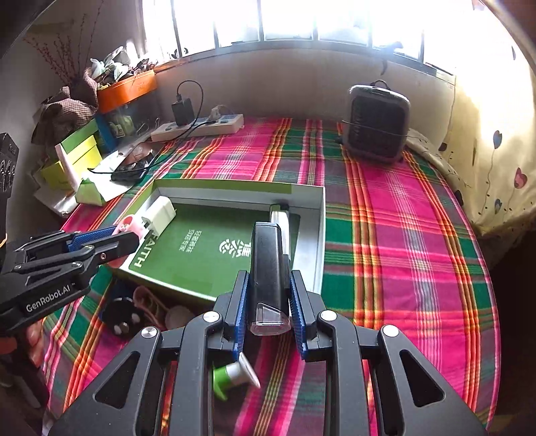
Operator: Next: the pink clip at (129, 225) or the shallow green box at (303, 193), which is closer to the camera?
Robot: pink clip
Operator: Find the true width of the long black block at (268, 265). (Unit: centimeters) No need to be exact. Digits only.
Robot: 2
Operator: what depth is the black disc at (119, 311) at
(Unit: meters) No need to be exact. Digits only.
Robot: 0.14
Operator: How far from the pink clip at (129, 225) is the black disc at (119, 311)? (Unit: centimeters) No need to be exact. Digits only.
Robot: 8
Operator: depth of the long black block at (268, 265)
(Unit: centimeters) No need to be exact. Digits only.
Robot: 11
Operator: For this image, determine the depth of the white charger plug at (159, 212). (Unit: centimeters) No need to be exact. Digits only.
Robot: 23
